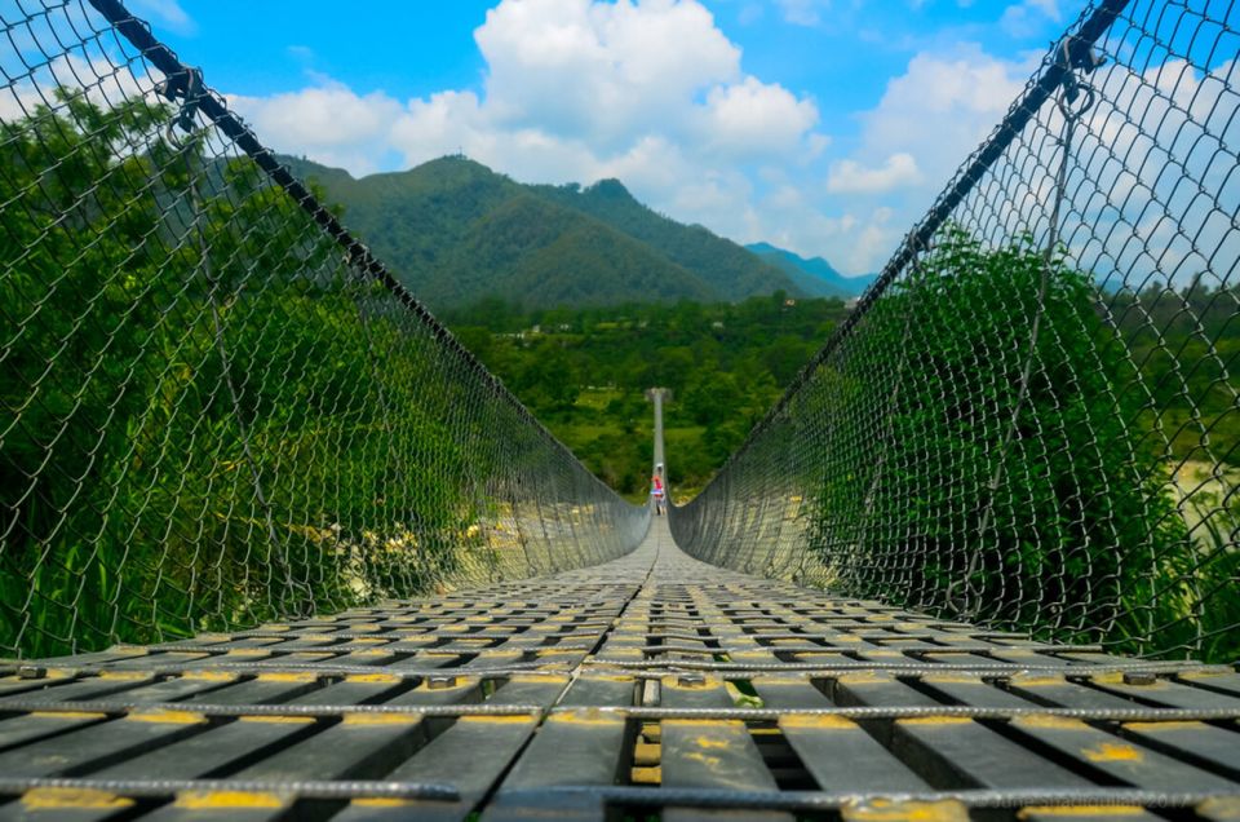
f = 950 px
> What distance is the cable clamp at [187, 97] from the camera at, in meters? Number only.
1.505
